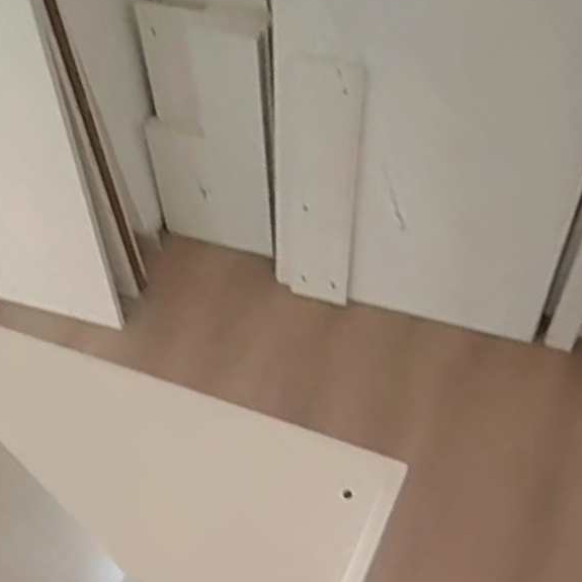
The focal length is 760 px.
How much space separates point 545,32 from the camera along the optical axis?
1575mm

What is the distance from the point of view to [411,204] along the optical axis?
1781 mm

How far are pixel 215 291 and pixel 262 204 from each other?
0.257 metres

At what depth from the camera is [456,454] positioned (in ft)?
6.273

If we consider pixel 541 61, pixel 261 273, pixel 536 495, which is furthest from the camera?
pixel 261 273

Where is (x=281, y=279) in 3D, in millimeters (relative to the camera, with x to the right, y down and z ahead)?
(-23, -22, 2022)

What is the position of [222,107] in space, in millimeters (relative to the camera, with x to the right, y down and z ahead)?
(-162, -419, 1920)

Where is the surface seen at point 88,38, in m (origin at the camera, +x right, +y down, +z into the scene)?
(-0.491, -0.594, 2.014)

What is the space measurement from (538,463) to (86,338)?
1.213 m

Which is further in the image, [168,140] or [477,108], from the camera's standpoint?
[168,140]

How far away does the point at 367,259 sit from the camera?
186.9 centimetres

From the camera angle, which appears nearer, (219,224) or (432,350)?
(432,350)

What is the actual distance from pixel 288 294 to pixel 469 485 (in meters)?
0.684

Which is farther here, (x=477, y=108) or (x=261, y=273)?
(x=261, y=273)

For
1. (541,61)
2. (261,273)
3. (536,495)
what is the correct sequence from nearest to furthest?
(541,61), (536,495), (261,273)

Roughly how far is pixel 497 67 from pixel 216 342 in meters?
0.930

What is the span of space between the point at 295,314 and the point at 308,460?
122.5cm

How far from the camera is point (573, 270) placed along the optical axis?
174.0 cm

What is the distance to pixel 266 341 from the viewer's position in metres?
2.013

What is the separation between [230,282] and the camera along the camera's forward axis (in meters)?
2.050

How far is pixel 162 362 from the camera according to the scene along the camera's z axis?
202.1 cm

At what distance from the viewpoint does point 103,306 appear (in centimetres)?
195.7

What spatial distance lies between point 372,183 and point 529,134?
1.130ft
